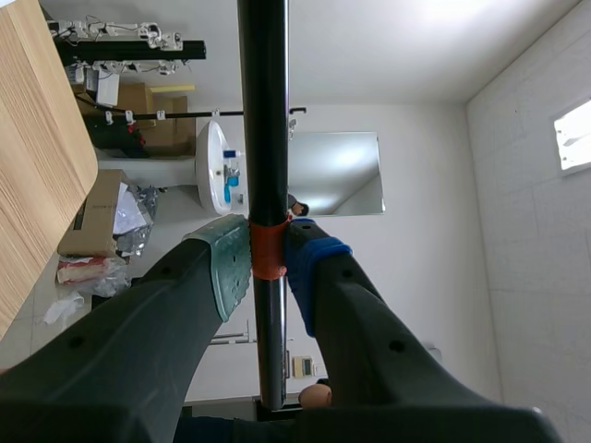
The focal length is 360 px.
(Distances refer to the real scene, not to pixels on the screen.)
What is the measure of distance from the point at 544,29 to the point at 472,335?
1.83m

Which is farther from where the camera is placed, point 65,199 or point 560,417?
point 560,417

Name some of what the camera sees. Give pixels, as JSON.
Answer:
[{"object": "rod", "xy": [263, 111]}]

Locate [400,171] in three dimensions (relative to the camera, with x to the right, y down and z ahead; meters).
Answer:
(0.692, -0.339, 2.525)

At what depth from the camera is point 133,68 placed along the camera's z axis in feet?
5.70

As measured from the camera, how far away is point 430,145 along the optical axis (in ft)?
8.39

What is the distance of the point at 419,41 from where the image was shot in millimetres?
1870

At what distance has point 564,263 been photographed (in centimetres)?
177.7

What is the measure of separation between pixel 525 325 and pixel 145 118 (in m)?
2.33

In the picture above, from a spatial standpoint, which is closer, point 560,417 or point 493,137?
point 560,417

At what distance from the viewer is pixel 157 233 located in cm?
230.4

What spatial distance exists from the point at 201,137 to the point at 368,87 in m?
1.11

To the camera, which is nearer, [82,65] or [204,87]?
[82,65]

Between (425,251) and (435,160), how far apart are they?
2.139ft

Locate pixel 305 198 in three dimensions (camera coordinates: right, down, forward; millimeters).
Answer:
(28, -144, 2502)

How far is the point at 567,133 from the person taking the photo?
5.617 ft

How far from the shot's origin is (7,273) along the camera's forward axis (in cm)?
38.3

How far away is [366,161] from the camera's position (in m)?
2.53
